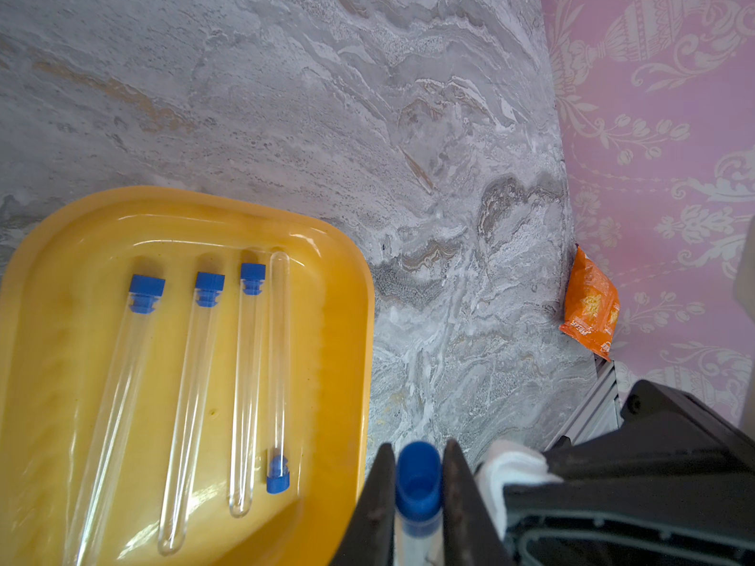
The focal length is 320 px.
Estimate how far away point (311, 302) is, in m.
0.255
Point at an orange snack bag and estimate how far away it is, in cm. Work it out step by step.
Location: (591, 304)
Edge pixels: (565, 297), (619, 308)
Size in pixels = √((619 − 565)² + (308 − 297)²) = 55 px
True size ≈ 9.2 cm
Distance = focal length × true size ÷ size in pixels = 320 × 9.2 ÷ 55 = 53.5 cm
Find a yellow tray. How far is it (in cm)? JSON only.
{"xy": [164, 233], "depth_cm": 19.5}
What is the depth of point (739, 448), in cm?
10.3
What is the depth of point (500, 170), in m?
0.420
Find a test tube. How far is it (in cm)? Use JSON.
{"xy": [145, 290], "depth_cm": 18.6}
